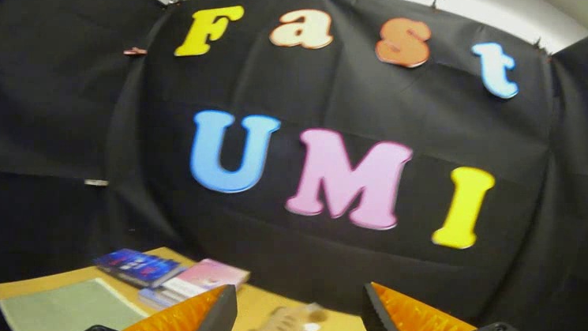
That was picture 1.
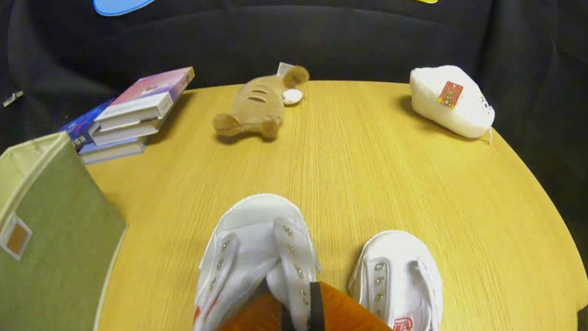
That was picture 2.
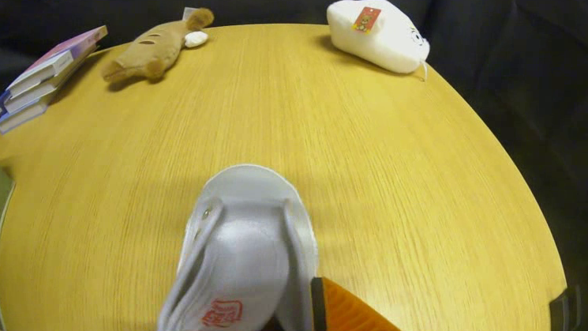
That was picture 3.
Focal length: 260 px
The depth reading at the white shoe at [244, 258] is 15.4 centimetres.
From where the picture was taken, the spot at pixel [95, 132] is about 27.6 centimetres away.
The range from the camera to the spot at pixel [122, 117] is 29.6 centimetres.
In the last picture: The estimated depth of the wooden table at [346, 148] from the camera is 26.0 centimetres.
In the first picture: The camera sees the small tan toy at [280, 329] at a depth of 49.1 centimetres.
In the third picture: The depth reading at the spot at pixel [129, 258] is 17.0 centimetres.
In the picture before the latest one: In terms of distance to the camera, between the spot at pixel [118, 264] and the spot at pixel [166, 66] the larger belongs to the spot at pixel [166, 66].
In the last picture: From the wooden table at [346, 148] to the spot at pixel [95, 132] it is 32.9 centimetres.
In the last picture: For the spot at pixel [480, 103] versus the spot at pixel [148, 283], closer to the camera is the spot at pixel [148, 283].
